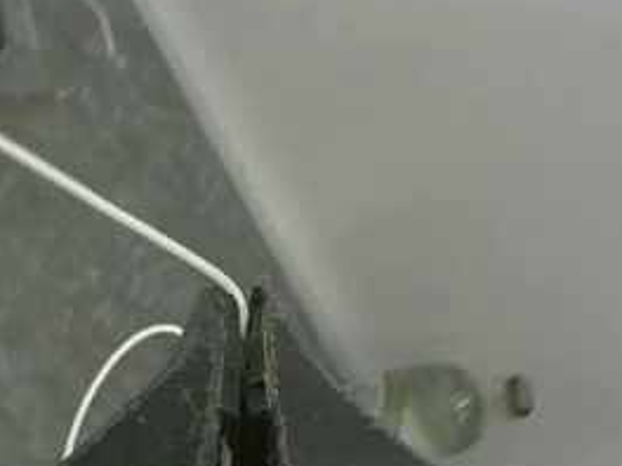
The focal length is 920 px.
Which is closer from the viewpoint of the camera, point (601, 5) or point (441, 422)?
point (601, 5)

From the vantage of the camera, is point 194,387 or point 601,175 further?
point 601,175

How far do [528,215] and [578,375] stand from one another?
5.13 inches

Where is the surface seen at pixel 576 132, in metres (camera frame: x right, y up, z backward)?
(0.170, 0.065, -0.602)

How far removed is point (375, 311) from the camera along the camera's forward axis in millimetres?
746

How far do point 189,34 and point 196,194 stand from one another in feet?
0.42

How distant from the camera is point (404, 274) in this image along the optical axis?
2.351 feet

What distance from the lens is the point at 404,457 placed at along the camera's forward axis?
8.6cm

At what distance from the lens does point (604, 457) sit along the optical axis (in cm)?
70.8

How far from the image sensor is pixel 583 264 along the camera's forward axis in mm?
642

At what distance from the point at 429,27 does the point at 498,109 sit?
0.07 m

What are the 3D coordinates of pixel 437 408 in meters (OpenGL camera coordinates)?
(0.084, -0.118, -0.632)

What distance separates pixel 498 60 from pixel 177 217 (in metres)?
0.24

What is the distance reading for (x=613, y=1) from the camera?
0.55 meters

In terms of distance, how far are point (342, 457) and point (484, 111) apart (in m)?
0.56

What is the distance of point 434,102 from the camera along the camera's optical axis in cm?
63.8

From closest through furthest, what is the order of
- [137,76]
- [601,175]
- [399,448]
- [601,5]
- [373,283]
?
[399,448] → [601,5] → [601,175] → [137,76] → [373,283]

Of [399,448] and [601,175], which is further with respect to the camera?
[601,175]

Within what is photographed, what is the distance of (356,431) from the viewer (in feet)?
0.30

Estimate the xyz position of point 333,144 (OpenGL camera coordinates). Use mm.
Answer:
(16, 67, -693)

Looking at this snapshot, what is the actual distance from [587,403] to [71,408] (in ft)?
1.23

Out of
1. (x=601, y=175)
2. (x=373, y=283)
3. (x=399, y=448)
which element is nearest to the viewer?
(x=399, y=448)

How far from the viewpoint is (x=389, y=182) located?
26.97 inches
